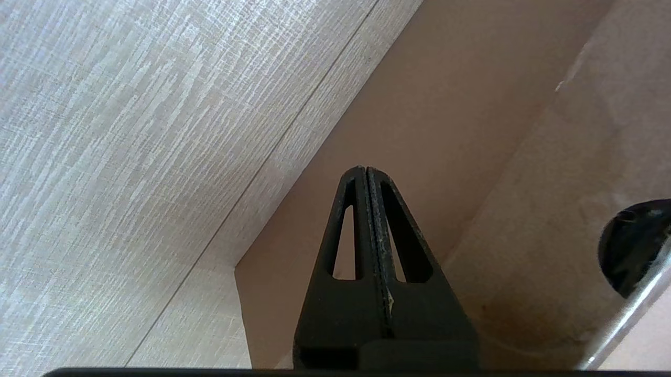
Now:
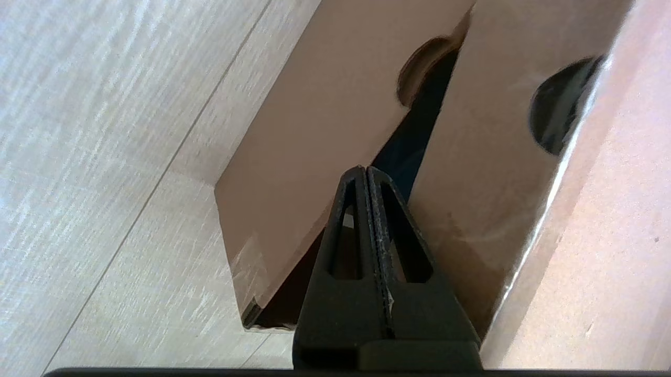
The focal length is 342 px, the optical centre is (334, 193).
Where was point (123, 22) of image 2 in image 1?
[169, 91]
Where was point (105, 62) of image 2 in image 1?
[146, 136]
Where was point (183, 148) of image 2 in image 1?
[226, 223]
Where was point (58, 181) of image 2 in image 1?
[84, 268]
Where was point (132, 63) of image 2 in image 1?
[176, 136]
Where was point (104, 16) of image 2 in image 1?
[147, 86]
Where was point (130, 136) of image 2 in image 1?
[168, 214]
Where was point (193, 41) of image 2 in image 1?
[246, 107]
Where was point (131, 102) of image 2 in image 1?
[172, 178]
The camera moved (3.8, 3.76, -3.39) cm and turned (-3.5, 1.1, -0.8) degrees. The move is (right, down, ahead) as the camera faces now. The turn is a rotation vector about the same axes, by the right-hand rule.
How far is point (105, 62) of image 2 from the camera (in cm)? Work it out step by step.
Same point in image 1: (146, 136)
Lens distortion: small
With the camera's turn undone = (146, 136) rotated by (3.5, -1.1, 0.8) degrees = (136, 111)
Parallax in y = 111 - 62 = 49 px
Pixels from centre = 111 - 193 = -82 px
Depth = (focal length * move down - pixels from centre * move ahead) / parallax = (342 * 3.76 - (-82) * (-3.39)) / 49 = (1285.92 - 277.98) / 49 = 1007.94 / 49 = 20.6 cm
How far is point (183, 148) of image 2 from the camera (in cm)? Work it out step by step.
Same point in image 1: (226, 223)
Lens distortion: small
With the camera's turn undone = (226, 223) rotated by (3.5, -1.1, 0.8) degrees = (219, 201)
Parallax in y = 201 - 148 = 53 px
Pixels from centre = 201 - 193 = 8 px
Depth = (focal length * move down - pixels from centre * move ahead) / parallax = (342 * 3.76 - 8 * (-3.39)) / 53 = (1285.92 - (-27.12)) / 53 = 1313.04 / 53 = 24.8 cm
